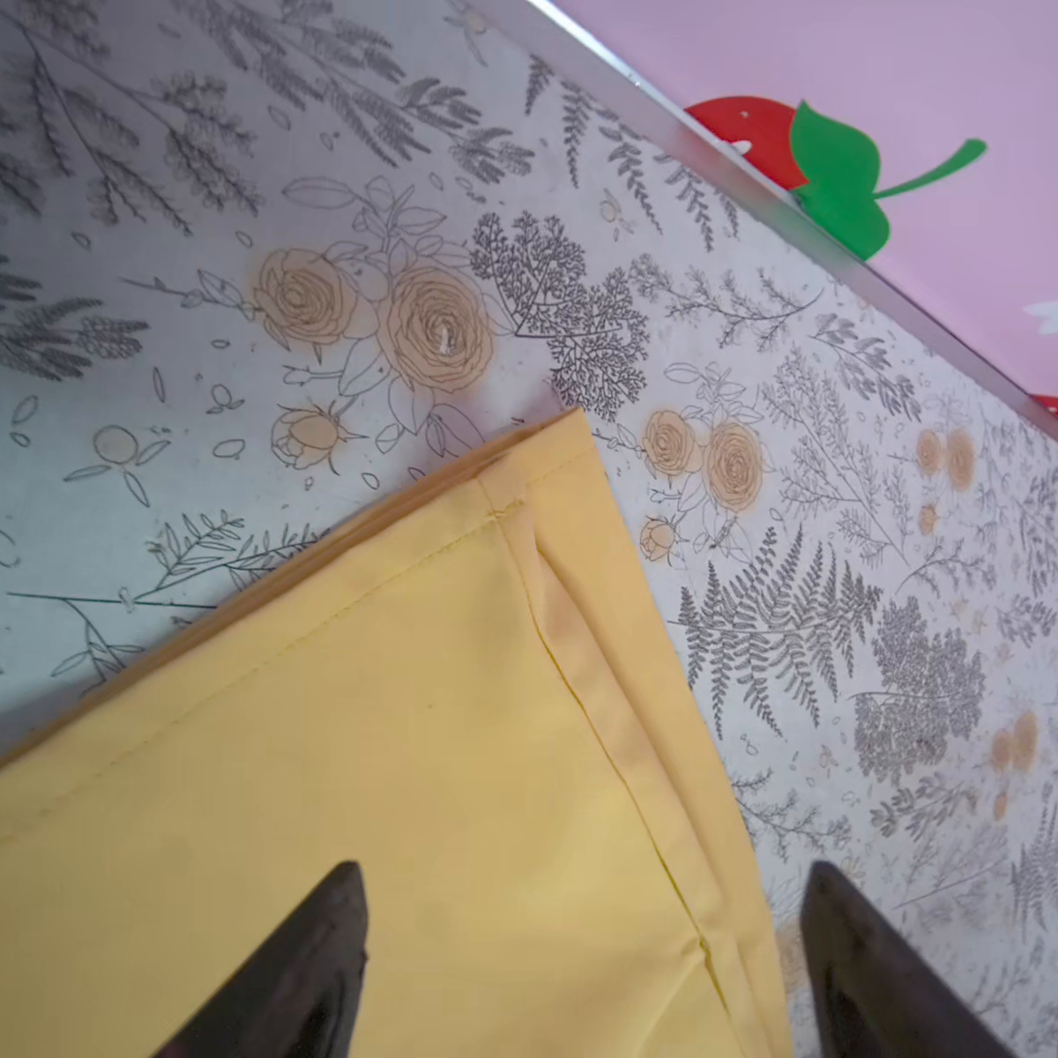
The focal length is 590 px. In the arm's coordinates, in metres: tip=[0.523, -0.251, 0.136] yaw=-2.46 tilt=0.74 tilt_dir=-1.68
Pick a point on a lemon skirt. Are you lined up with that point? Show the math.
Lemon skirt: at (427, 711)
Going straight down, the gripper lands at: (385, 732)
Offset right in the image ≈ 0.013 m
Offset up in the image ≈ 0.005 m
Image right, in the arm's axes = (cos(yaw), sin(yaw)) = (cos(-2.46), sin(-2.46)) = (-0.777, -0.630)
Image up, in the arm's axes = (-sin(yaw), cos(yaw)) = (0.630, -0.777)
Move = offset right × image right + offset up × image up = 0.013 × (-0.777, -0.630) + 0.005 × (0.630, -0.777) = (-0.007, -0.012) m
Goal = tip + move = (0.523, -0.251) + (-0.007, -0.012) = (0.516, -0.263) m
Distance to move = √((-0.007)² + (-0.012)²) = 0.014 m
Lined up (within 0.02 m)? 0.014 < 0.02, so yes
